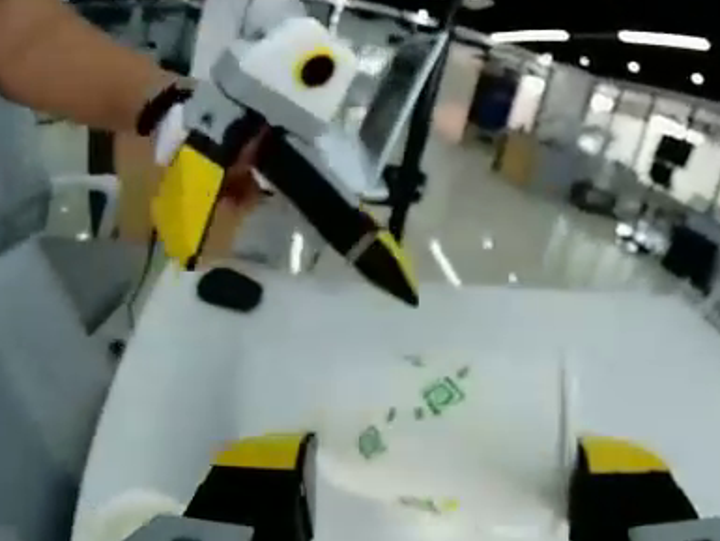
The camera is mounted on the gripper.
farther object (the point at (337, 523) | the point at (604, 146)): point at (604, 146)
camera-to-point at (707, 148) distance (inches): 149.3
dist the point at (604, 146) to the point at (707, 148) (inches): 64.3
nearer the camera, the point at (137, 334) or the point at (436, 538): point at (436, 538)
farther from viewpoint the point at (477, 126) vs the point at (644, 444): point at (477, 126)
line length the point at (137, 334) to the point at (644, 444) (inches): 25.3
